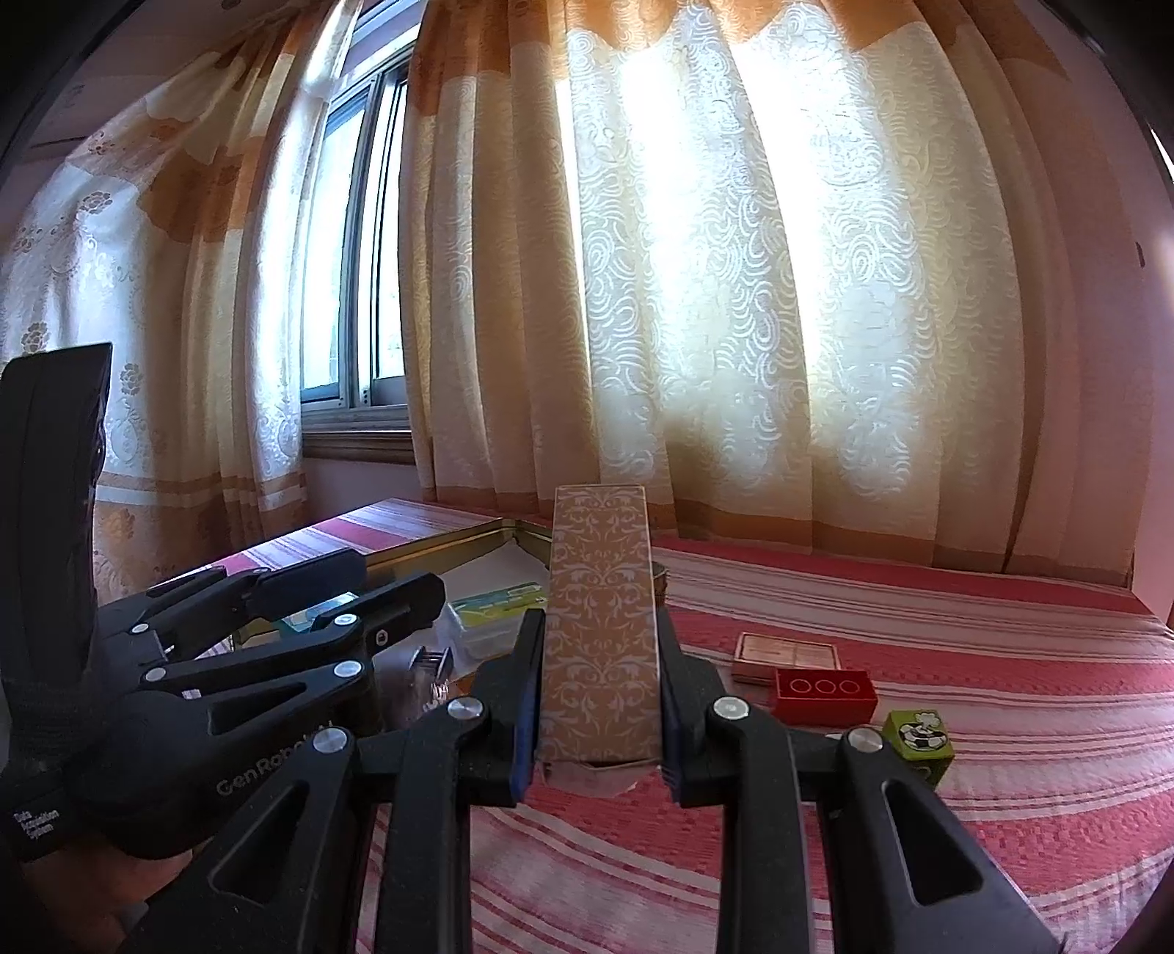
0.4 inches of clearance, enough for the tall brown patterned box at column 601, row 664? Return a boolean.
false
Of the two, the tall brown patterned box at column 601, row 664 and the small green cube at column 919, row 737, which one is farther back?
the small green cube
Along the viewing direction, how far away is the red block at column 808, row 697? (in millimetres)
218 millimetres
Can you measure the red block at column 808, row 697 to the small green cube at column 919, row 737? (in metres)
0.073 metres
